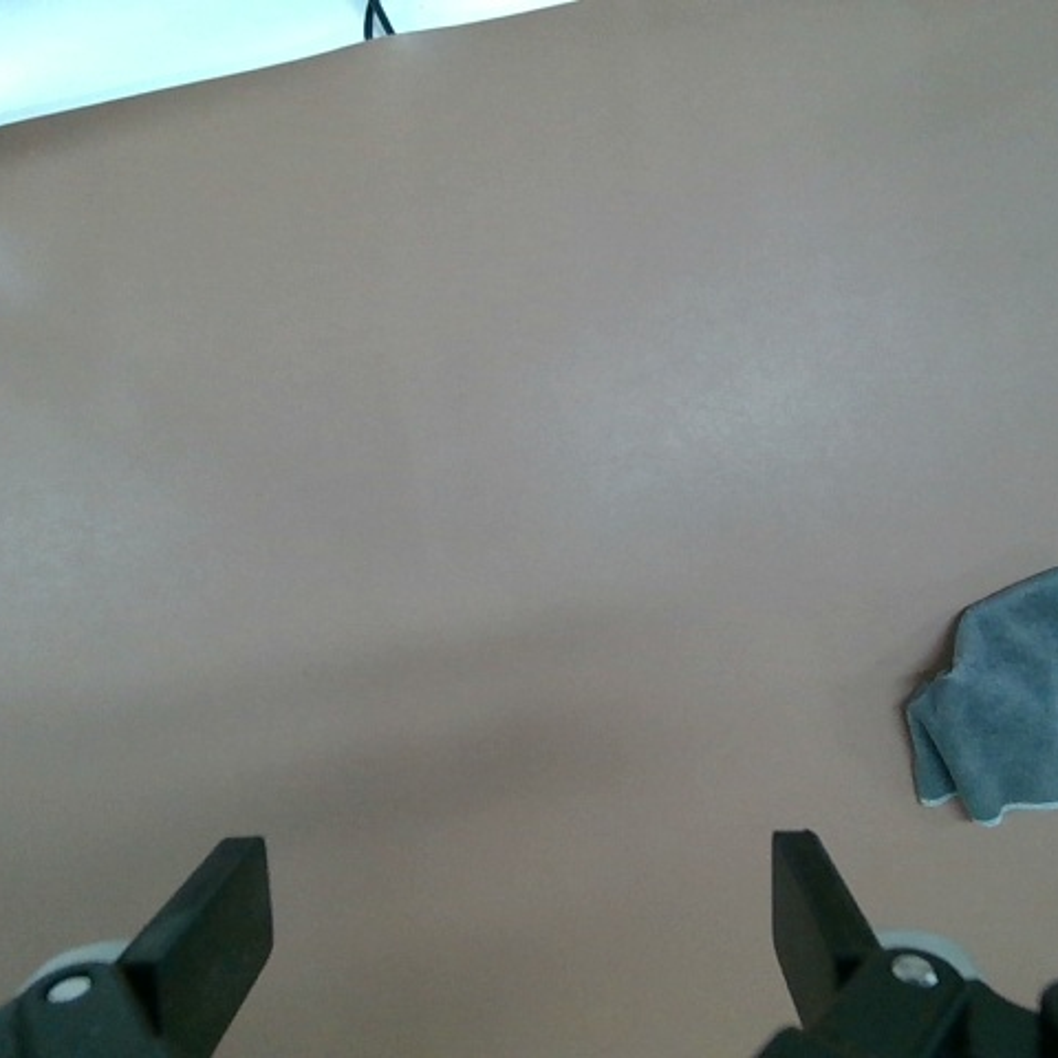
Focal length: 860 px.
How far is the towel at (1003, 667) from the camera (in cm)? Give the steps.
Actual size: about 16.6 cm
Endpoints: (1002, 590), (1007, 809)
Apparent size = sqrt((1007 - 1002)^2 + (809 - 590)^2) = 219 px
Distance from the camera = focal length * actual size / apparent size = 860 * 16.6 / 219 = 65.2 cm
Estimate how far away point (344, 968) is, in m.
0.670
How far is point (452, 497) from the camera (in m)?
0.653
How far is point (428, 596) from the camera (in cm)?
65.7
